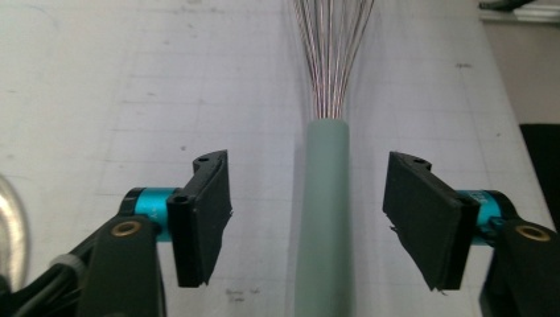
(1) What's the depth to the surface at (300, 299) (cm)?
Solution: 11.9
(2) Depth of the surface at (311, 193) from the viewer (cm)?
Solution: 13.2
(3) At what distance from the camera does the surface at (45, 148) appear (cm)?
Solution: 16.3
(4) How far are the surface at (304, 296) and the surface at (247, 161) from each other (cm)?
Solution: 7.6
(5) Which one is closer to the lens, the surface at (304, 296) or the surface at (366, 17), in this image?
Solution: surface at (304, 296)
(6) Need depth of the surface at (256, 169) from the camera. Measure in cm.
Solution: 16.0
